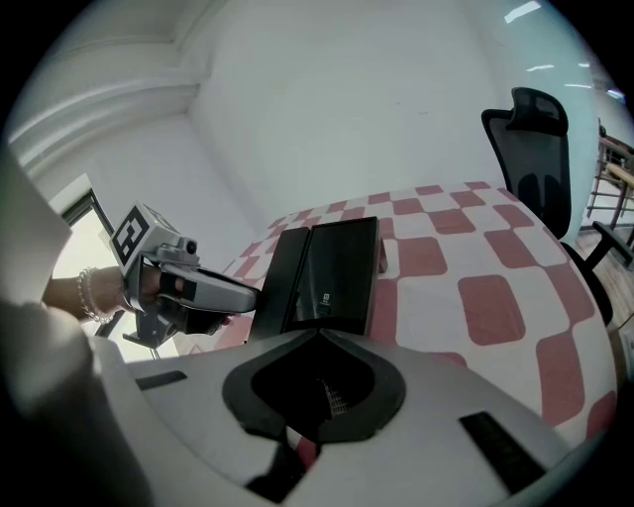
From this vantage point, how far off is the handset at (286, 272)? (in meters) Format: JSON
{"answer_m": 0.15}
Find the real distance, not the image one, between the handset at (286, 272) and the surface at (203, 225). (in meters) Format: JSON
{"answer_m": 1.34}
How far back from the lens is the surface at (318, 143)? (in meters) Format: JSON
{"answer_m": 0.84}
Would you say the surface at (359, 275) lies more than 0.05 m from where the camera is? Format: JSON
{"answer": true}
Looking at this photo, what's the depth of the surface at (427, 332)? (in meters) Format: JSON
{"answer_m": 0.12}
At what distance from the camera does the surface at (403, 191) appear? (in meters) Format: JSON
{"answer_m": 0.38}
